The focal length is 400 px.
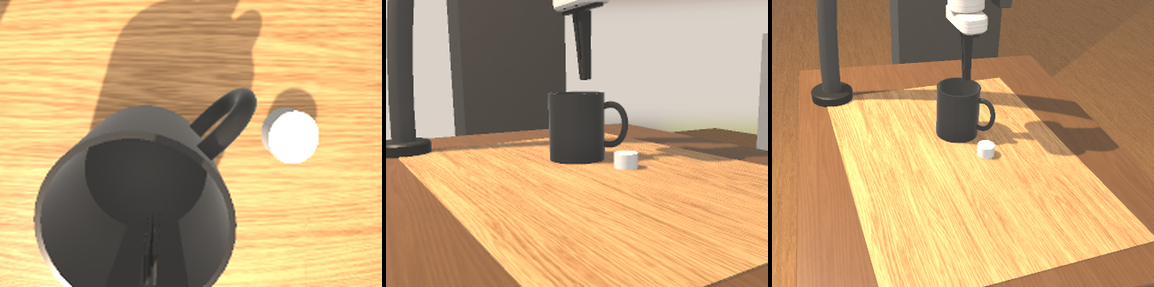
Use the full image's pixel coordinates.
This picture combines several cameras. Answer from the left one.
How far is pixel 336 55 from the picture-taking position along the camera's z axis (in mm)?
258

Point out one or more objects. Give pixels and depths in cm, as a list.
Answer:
- cylinder [289,135]: 24.4 cm
- mug [142,186]: 26.3 cm

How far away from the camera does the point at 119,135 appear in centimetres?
15.7

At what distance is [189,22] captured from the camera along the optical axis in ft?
0.814

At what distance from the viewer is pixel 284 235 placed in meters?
0.280

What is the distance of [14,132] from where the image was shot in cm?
25.5

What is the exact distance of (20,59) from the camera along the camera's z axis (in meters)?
0.246
